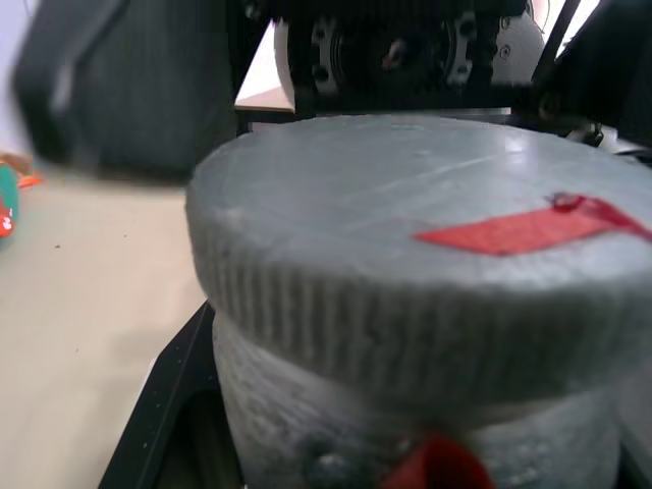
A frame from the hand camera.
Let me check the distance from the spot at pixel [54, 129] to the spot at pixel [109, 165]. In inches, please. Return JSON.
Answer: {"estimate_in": 0.4}
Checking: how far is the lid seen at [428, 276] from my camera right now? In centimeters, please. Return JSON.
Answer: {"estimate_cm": 5.3}
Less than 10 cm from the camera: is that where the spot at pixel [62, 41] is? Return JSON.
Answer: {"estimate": true}
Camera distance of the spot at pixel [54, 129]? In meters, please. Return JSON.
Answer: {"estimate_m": 0.066}
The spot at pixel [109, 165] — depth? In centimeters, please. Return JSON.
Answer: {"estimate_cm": 7.3}
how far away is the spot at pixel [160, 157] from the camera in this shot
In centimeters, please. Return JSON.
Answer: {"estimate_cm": 7.8}
